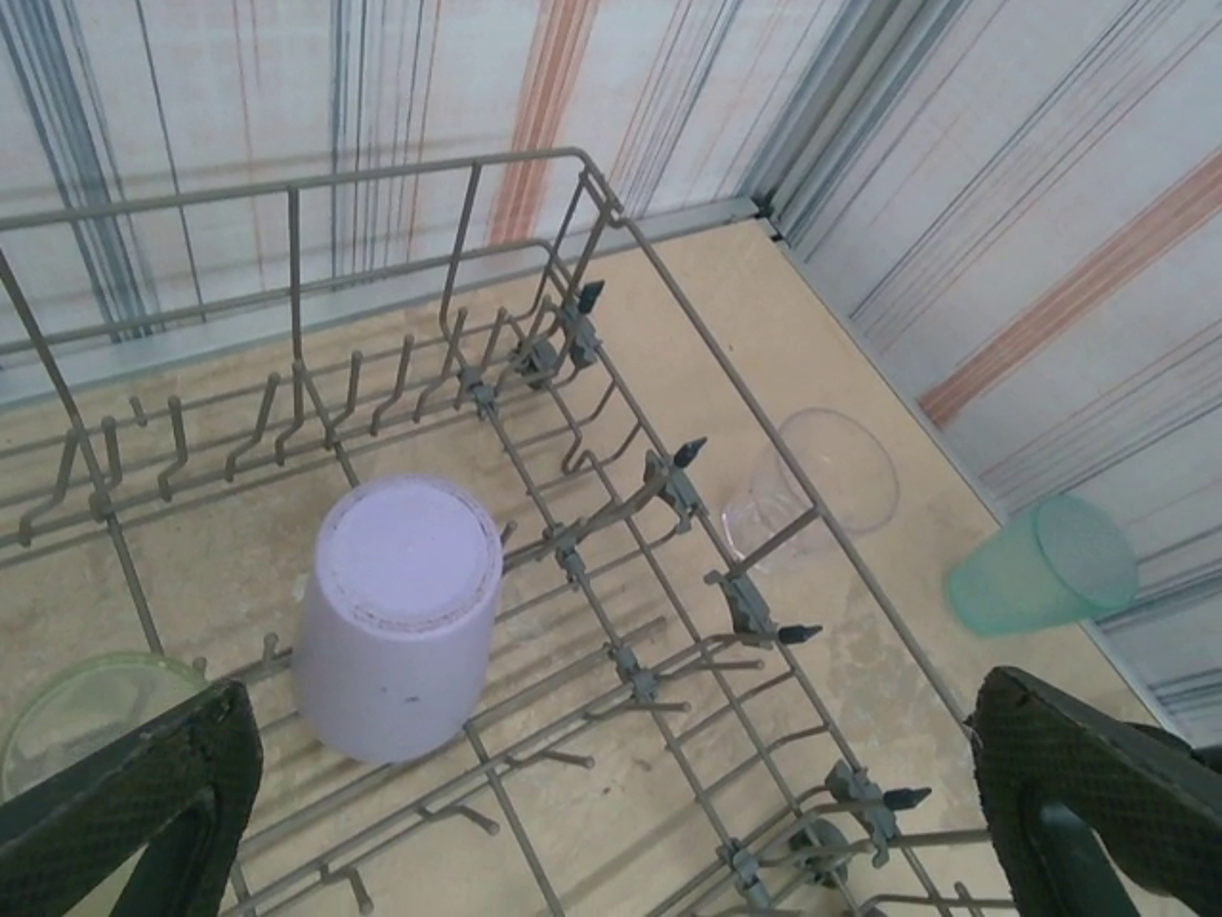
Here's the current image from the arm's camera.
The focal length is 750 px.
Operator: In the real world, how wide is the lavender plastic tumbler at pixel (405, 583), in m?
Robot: 0.063 meters.
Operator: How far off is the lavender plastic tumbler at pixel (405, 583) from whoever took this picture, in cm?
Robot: 23.6 centimeters.
